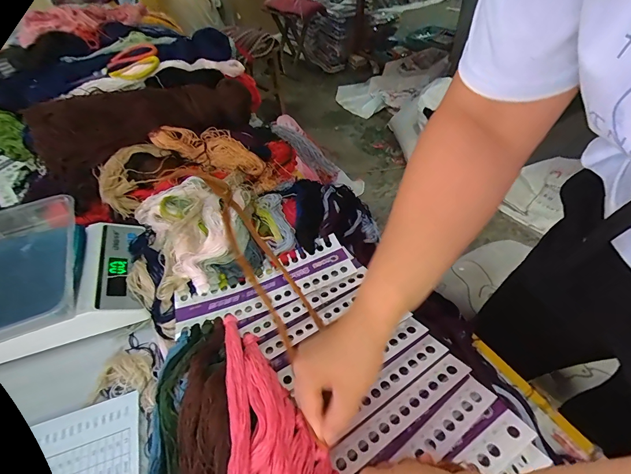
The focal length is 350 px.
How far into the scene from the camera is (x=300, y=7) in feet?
6.495

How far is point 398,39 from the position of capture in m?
2.482

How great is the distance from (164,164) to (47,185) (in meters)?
0.219

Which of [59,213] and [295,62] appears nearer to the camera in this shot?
[59,213]

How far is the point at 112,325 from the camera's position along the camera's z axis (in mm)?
496

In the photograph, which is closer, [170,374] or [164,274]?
[170,374]

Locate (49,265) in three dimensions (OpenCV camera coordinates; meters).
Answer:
(-0.373, 0.039, 0.489)

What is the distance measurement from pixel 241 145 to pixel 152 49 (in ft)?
0.908

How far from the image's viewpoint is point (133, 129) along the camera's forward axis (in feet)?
2.083

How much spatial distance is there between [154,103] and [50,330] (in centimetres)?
40.8

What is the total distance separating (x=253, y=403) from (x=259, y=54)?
180.8cm

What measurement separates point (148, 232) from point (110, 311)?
137 millimetres

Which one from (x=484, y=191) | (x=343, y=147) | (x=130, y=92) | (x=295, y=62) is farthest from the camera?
(x=295, y=62)

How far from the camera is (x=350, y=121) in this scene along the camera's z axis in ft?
6.591

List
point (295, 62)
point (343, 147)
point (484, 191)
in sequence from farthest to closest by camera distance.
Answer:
point (295, 62) → point (343, 147) → point (484, 191)

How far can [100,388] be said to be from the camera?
444mm

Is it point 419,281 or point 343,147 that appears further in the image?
point 343,147

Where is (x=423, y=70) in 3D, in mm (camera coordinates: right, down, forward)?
(642, -988, 2071)

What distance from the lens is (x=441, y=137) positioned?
1.010 ft

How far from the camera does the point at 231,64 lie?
0.780 meters

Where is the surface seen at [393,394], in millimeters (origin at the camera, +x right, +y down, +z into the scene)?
(83, 168, 373)

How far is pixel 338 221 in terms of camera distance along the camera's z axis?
0.559 meters

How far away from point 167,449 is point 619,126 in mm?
491
